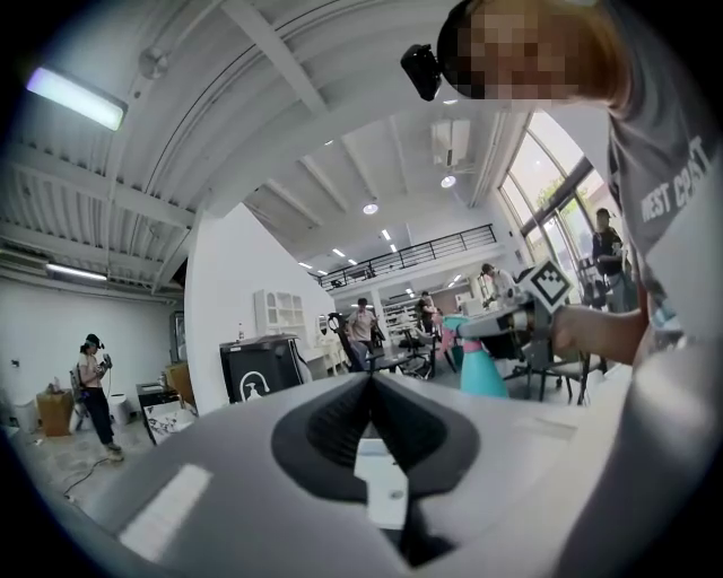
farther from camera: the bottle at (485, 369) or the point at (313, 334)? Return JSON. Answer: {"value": "point at (313, 334)"}
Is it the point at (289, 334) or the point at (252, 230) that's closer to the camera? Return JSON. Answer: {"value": "point at (289, 334)"}
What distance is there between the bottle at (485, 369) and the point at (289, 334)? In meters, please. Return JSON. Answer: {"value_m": 1.7}
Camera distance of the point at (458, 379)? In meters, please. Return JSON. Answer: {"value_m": 2.1}
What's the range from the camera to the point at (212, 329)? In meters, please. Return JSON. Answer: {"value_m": 1.2}
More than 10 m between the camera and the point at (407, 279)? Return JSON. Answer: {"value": false}
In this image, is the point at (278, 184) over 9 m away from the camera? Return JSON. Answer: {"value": false}
